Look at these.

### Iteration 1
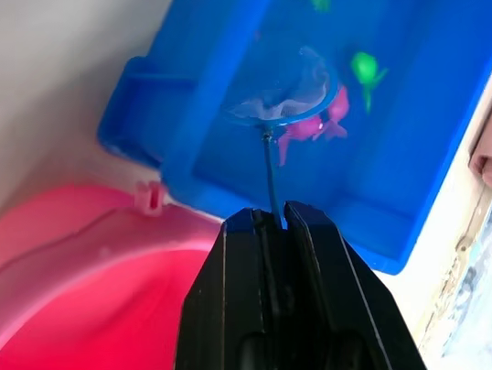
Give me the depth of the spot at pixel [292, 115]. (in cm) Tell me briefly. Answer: 18.5 cm.

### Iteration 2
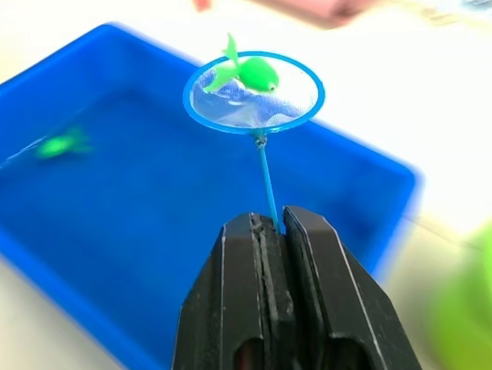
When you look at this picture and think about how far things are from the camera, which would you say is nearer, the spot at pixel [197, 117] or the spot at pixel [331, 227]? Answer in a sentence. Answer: That's the spot at pixel [331, 227].
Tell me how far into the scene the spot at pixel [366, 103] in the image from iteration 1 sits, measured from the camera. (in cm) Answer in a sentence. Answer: The spot at pixel [366, 103] in the image from iteration 1 sits about 25.1 cm away.
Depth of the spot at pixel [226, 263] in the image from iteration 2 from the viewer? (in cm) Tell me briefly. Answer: 6.7 cm from the camera.

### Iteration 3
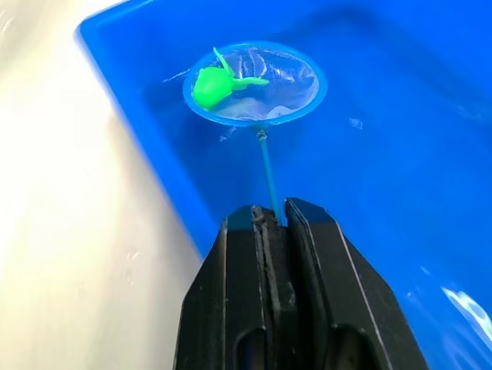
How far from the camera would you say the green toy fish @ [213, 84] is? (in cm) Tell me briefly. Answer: Around 18.1 cm.
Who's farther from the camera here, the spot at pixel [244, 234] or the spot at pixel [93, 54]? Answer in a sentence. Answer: The spot at pixel [93, 54] is further away.
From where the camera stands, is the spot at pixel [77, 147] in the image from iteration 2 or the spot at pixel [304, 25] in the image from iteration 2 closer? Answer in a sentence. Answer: The spot at pixel [77, 147] in the image from iteration 2 is closer.
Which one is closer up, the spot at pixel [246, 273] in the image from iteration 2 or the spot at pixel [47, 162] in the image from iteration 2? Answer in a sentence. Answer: The spot at pixel [246, 273] in the image from iteration 2 is in front.
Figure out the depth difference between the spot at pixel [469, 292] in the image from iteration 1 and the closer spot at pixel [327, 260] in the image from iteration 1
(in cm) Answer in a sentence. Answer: I'd say 46.3 cm.
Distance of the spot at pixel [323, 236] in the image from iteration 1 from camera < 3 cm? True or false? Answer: False
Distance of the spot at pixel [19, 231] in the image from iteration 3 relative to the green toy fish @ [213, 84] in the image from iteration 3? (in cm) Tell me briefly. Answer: Just about 14.0 cm.
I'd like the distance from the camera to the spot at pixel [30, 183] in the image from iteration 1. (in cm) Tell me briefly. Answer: Roughly 16.6 cm from the viewpoint.
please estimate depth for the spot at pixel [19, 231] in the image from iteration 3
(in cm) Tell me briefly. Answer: Somewhere near 20.4 cm.
